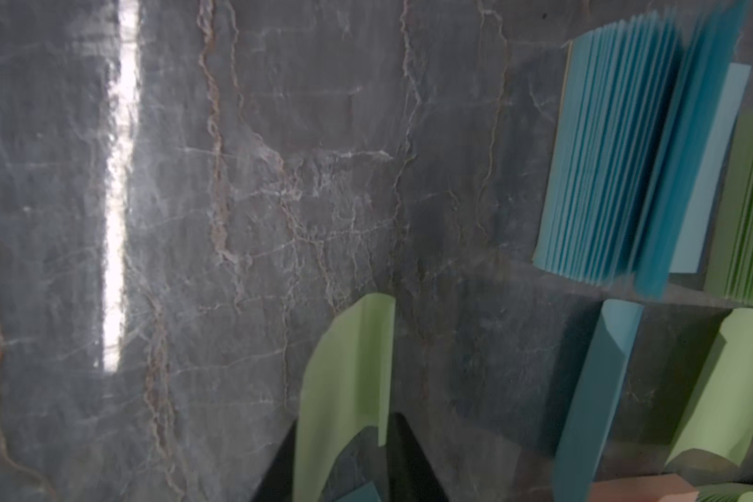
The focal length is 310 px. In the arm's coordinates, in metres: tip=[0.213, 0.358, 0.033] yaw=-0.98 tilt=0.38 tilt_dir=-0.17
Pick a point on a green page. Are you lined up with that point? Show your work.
Green page: pixel (703, 428)
Where the gripper would land: (331, 384)
Gap right in the picture ≈ 0.204 m
Gap up in the picture ≈ -0.051 m
Picture right, in the arm's axes = (cos(yaw), sin(yaw)) = (cos(-0.98), sin(-0.98)) = (0.557, -0.830)
Picture up, in the arm's axes = (-sin(yaw), cos(yaw)) = (0.830, 0.557)
Move = gap right * picture right + gap up * picture up = 0.204 * (0.557, -0.830) + (-0.051) * (0.830, 0.557) = (0.071, -0.198) m
Target = tip + move = (0.213, 0.358) + (0.071, -0.198) = (0.284, 0.160) m
Length of the move = sqrt(0.071^2 + (-0.198)^2) = 0.210 m
Lined up (within 0.02 m)? 0.210 >= 0.02, so no
